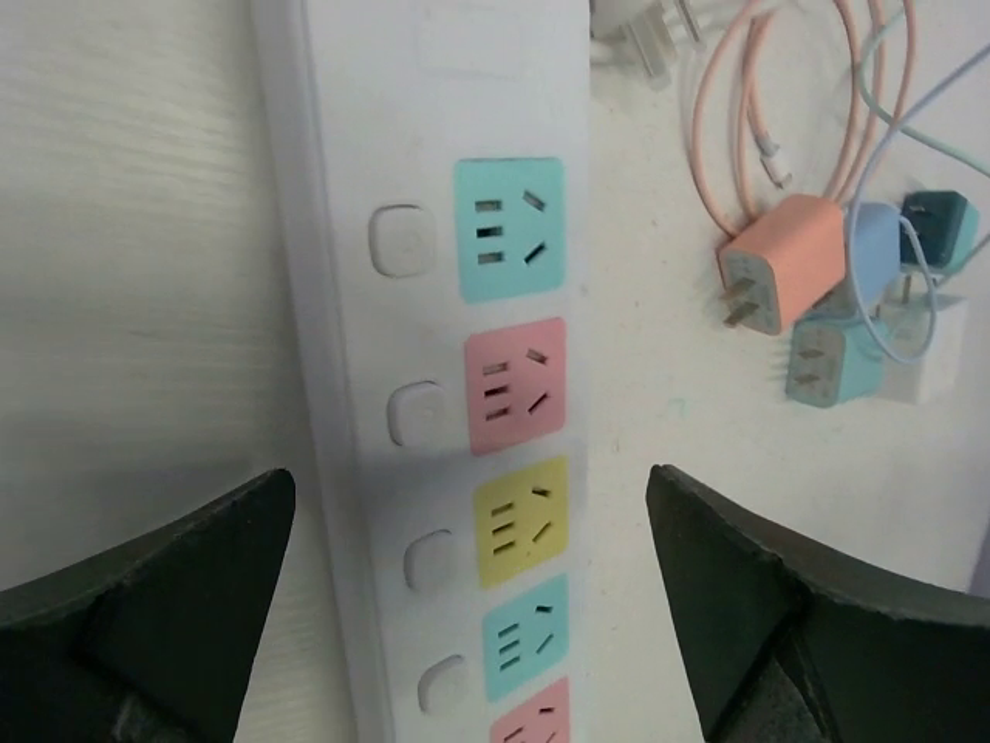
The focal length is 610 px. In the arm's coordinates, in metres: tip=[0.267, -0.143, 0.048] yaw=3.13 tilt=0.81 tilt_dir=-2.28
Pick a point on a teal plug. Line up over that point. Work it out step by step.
Teal plug: pixel (944, 217)
Going straight down, the gripper lands at: (448, 461)
Gap right in the image ≈ 0.320 m
Gap up in the image ≈ 0.067 m
Image right, in the arm's axes = (cos(yaw), sin(yaw)) = (cos(3.13), sin(3.13)) = (-1.000, 0.012)
Image up, in the arm's axes = (-sin(yaw), cos(yaw)) = (-0.012, -1.000)
Move = gap right * image right + gap up * image up = 0.320 * (-1.000, 0.012) + 0.067 * (-0.012, -1.000) = (-0.321, -0.063) m
New position = tip + move = (0.267, -0.143) + (-0.321, -0.063) = (-0.054, -0.206) m
Length of the move = sqrt((-0.321)^2 + (-0.063)^2) = 0.327 m
Lined up before the move (within 0.02 m)? 0.327 >= 0.02, so no
